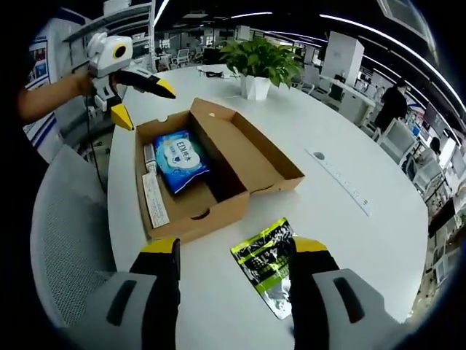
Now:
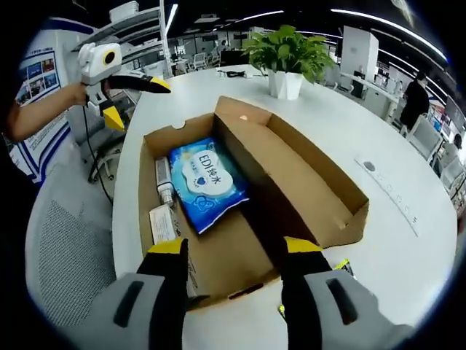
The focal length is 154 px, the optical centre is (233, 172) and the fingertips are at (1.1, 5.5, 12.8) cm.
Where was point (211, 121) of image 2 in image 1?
[187, 117]
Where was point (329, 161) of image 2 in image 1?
[274, 147]
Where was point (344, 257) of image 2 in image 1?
[281, 215]
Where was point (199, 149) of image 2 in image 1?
[177, 137]
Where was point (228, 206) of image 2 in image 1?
[194, 175]
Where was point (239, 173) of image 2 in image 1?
[205, 154]
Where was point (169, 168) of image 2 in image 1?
[154, 151]
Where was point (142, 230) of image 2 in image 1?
[138, 188]
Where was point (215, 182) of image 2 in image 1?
[187, 160]
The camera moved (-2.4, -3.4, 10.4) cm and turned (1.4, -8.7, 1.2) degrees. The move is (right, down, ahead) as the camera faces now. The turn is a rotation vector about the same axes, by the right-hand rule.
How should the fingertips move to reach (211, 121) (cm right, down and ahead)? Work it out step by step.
Same point in image 1: (187, 117)
Lens distortion: small
With the camera's turn undone = (187, 117) rotated by (-1.4, 8.7, -1.2) degrees = (211, 124)
Disparity in y = 124 - 121 = 3 px, too small to triangulate
Estimated depth ≈ 30.5 cm
Right of the camera ≈ -4.6 cm
Down from the camera ≈ -10.6 cm
From the fingertips = (right, down, depth) - fingertips = (-4.6, -10.6, 30.5) - (1.1, 5.5, 12.8) = (-5.7, -16.1, 17.7) cm
Would closing now pinch that exact spot? no
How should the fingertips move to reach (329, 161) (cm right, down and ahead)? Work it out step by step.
Same point in image 1: (274, 147)
Lens distortion: too large to triangulate
Estimated depth ≈ 24.5 cm
Right of the camera ≈ 17.7 cm
Down from the camera ≈ -2.0 cm
From the fingertips = (right, down, depth) - fingertips = (17.7, -2.0, 24.5) - (1.1, 5.5, 12.8) = (16.6, -7.5, 11.7) cm
Would closing now pinch that exact spot? no
